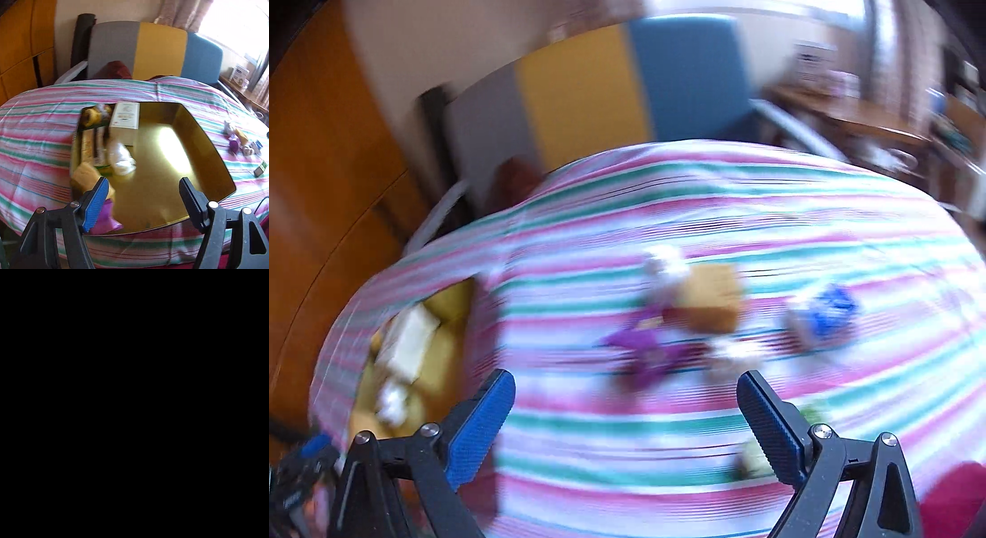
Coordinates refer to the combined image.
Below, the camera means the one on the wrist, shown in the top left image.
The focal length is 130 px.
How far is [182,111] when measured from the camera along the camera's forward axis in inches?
13.20

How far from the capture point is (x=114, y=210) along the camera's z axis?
18.6 cm

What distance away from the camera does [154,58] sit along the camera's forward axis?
0.842 meters

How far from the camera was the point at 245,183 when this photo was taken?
226 mm

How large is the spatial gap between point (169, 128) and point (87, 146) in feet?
0.708

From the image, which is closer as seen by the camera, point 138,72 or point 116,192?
point 116,192

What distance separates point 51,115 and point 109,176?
0.290 m

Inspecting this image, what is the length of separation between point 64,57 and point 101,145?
135.2 centimetres

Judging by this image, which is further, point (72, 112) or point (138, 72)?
point (138, 72)

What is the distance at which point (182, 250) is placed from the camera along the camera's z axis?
0.134m

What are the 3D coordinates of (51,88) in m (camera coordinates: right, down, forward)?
(-0.382, -0.215, 0.470)

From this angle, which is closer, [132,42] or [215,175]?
[215,175]

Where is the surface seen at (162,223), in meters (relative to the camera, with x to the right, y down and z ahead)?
(0.045, 0.149, 0.171)

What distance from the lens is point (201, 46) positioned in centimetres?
74.5

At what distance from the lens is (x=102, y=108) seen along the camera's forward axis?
0.904 ft

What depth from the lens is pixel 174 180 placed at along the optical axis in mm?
231

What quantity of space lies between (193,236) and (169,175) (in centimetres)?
13.3
